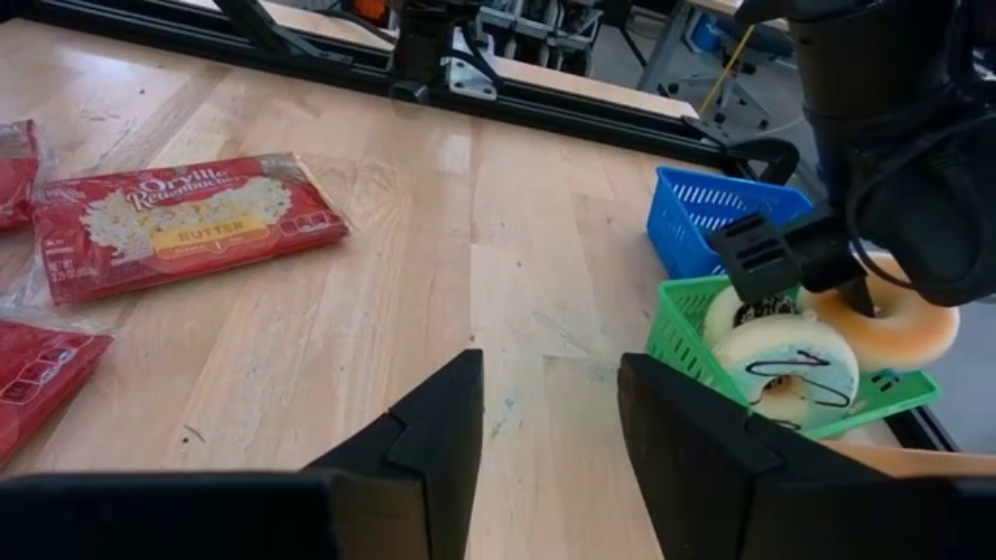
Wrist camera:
Sideways distance, fingertips to the green basket at (894, 394)? My estimate is 22.7 centimetres to the right.
How far is the donut at (900, 339) displaced sideways from the gripper fingers? My estimate is 20.6 centimetres to the right.
Report the distance the green basket at (894, 394) lies ahead of the fingertips along the gripper's heading. I'd say 16.4 centimetres.
tcp to the donut at (900, 339) along the approach axis, how far That'd be 14.8 centimetres.
